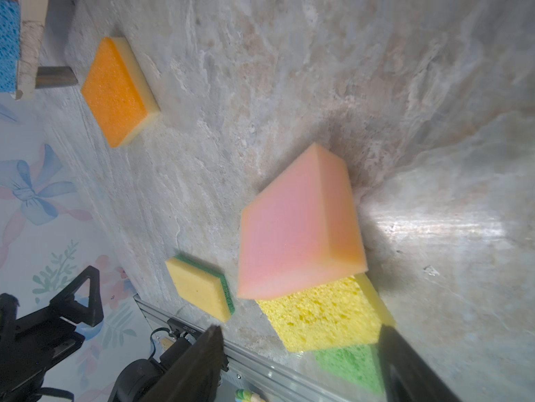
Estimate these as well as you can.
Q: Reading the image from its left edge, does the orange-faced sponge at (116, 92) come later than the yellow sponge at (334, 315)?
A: No
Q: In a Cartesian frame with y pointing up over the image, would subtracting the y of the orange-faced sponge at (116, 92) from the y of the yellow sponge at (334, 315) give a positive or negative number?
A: Negative
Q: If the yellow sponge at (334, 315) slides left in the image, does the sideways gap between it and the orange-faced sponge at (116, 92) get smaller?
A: Yes
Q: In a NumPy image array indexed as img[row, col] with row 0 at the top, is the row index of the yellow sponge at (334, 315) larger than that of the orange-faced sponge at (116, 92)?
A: Yes
